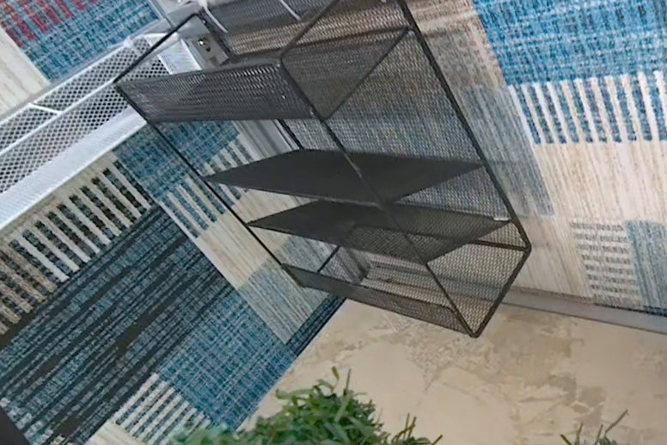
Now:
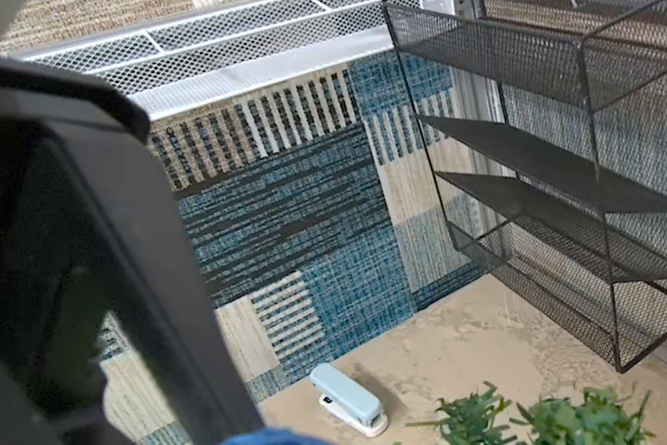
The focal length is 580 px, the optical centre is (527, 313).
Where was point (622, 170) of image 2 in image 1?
[419, 151]
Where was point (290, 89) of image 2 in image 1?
[63, 203]
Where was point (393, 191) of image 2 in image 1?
[221, 257]
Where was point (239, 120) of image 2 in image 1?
[21, 256]
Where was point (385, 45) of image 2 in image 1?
[138, 123]
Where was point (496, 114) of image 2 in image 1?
[290, 144]
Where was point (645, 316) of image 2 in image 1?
[490, 272]
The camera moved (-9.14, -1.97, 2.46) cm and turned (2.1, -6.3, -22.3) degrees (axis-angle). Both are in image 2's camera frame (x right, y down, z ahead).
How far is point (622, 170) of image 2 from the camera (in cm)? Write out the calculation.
In image 1: (419, 151)
Lens distortion: small, but non-square pixels can throw off triangulation
Depth by eye ≈ 63.4 cm
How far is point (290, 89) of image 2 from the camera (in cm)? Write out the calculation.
In image 1: (63, 203)
Lens distortion: small, but non-square pixels can throw off triangulation
Depth by eye ≈ 68.1 cm
